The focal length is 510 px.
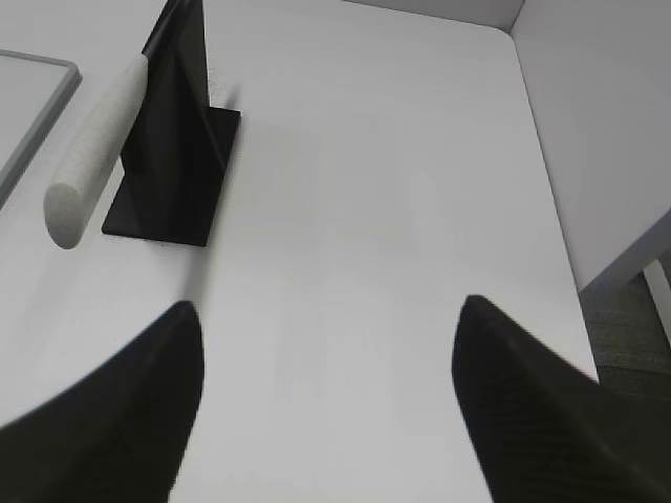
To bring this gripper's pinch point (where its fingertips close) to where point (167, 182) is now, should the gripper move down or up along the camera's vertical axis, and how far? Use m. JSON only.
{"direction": "up", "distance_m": 0.061}

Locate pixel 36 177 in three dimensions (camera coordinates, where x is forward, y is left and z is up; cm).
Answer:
(41.8, 24.2, 4.3)

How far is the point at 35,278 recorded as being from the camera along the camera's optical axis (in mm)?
366

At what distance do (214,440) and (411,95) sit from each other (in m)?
0.387

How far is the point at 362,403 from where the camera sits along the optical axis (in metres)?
0.347

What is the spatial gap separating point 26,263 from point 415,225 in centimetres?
30.0

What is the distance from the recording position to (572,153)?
477mm

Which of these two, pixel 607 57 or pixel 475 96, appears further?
pixel 475 96

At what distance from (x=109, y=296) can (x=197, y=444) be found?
0.406 ft

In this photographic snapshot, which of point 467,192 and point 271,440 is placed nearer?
point 271,440

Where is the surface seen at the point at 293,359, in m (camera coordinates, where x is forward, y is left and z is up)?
(0.357, 0.030, -0.089)

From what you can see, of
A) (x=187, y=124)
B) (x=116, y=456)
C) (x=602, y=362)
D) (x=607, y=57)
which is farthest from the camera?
(x=602, y=362)

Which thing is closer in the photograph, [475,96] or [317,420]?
[317,420]

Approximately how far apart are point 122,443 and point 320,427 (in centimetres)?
27.7

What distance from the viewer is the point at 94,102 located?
47.6 cm

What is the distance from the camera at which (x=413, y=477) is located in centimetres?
32.5

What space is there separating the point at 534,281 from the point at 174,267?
0.287m

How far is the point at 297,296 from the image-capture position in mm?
386

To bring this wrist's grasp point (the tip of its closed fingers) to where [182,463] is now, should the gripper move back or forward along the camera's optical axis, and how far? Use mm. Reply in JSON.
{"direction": "forward", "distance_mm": 189}

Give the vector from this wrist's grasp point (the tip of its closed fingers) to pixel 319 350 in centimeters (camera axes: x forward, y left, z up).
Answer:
(24.3, 1.1, -5.9)

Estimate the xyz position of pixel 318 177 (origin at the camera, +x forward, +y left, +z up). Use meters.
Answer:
(0.459, 0.017, 0.048)

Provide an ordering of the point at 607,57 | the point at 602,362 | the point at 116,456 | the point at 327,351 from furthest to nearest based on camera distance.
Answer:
the point at 602,362 → the point at 607,57 → the point at 327,351 → the point at 116,456

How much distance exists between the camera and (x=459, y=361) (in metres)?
0.118

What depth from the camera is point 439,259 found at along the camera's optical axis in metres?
0.425

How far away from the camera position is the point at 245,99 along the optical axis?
0.506m

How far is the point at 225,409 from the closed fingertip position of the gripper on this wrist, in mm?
240

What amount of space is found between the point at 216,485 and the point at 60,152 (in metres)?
0.300
